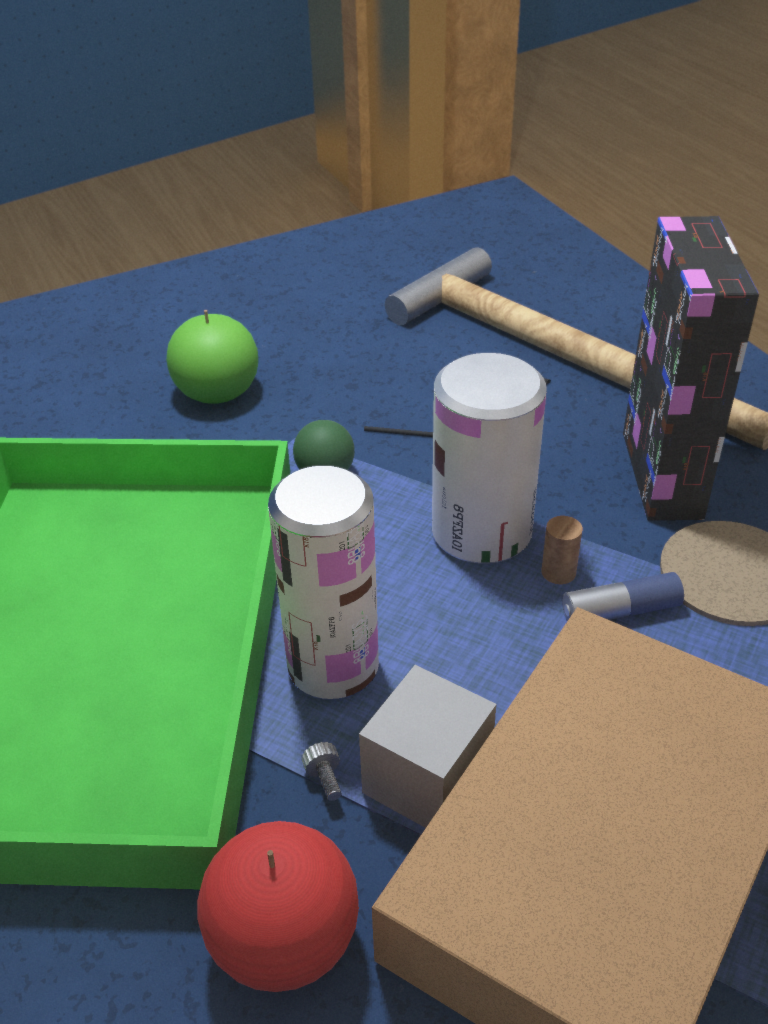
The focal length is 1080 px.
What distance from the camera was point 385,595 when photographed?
2.202 ft

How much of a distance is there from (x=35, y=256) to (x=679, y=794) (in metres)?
2.382

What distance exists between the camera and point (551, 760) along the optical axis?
517 mm

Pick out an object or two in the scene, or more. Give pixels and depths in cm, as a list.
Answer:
- hammer (538, 330): 86.1 cm
- bolt (323, 767): 56.2 cm

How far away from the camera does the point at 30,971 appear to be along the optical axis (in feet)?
1.635

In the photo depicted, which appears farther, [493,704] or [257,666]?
[257,666]

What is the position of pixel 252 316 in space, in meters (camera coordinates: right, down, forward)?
(-0.113, -0.167, 0.923)

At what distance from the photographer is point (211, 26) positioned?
9.316 feet

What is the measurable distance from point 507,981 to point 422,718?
136 millimetres

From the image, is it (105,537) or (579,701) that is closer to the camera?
(579,701)

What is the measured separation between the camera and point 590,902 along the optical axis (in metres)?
0.463

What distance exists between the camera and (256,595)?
0.619 m

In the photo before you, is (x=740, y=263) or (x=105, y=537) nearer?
(x=740, y=263)

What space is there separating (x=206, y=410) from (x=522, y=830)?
447 mm

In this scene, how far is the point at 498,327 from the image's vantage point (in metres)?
0.891

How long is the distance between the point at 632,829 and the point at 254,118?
2908 millimetres

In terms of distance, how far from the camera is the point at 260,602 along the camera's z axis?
2.032ft

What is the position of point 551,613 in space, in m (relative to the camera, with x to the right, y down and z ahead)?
(0.102, 0.062, 0.657)
